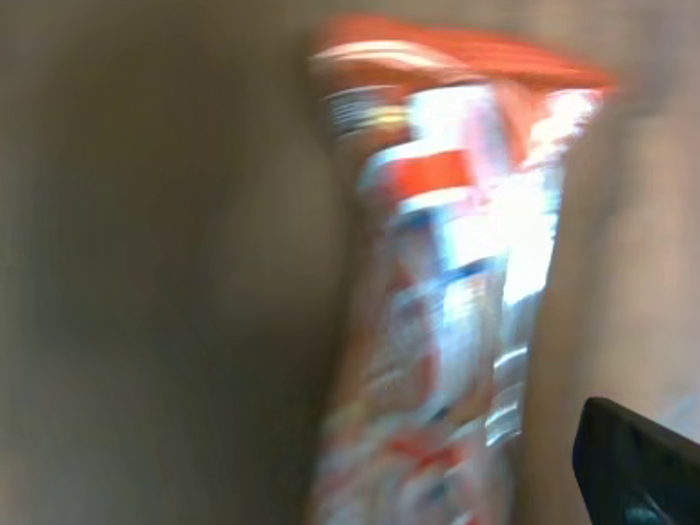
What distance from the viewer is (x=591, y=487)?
0.093m

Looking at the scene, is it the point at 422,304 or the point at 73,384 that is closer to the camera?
the point at 422,304

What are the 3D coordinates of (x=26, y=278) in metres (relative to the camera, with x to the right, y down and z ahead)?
(-0.108, 0.006, 0.184)

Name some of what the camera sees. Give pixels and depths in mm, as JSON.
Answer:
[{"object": "blurred red packet", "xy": [451, 291], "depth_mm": 135}]

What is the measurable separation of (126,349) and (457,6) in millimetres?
129

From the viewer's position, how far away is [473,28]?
0.140 m

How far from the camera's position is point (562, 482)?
13.3 centimetres

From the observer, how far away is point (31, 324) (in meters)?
0.182

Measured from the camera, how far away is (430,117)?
138 mm

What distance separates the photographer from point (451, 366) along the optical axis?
13.5 centimetres

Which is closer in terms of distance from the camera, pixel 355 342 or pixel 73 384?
pixel 355 342

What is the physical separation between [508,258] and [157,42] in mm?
117

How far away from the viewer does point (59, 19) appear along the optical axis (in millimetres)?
182

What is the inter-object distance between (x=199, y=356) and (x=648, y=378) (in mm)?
107

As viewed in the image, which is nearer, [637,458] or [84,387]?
[637,458]

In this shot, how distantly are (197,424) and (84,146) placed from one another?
93 millimetres

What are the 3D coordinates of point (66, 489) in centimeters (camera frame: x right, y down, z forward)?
(-8.9, 7.2, 17.6)

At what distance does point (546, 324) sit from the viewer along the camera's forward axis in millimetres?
135
